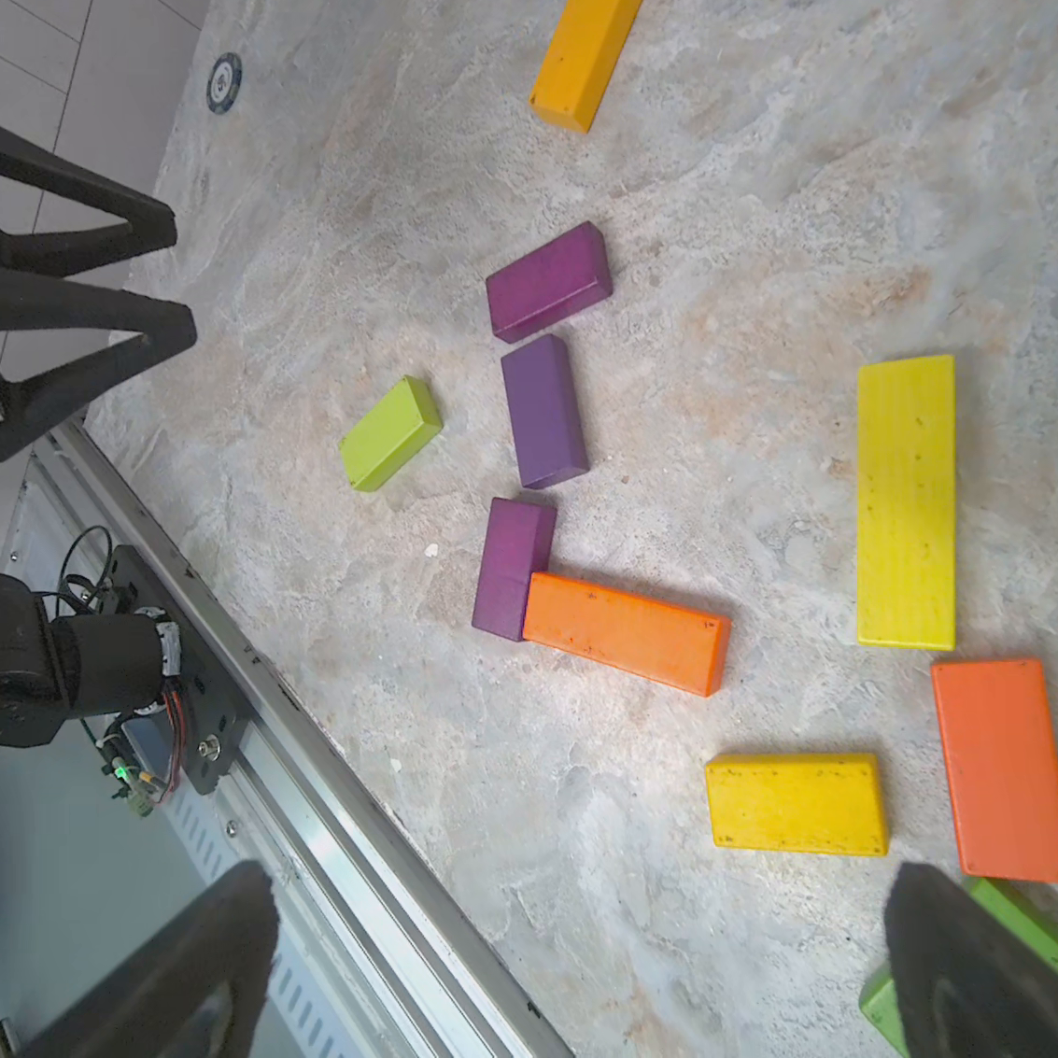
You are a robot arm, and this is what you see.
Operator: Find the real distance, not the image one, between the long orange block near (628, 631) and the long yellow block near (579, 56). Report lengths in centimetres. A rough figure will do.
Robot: 25
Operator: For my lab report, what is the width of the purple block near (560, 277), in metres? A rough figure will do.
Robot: 0.03
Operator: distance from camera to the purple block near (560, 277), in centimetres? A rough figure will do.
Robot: 29
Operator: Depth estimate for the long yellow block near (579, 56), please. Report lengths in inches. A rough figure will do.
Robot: 11
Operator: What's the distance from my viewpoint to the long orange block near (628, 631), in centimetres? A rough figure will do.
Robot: 26
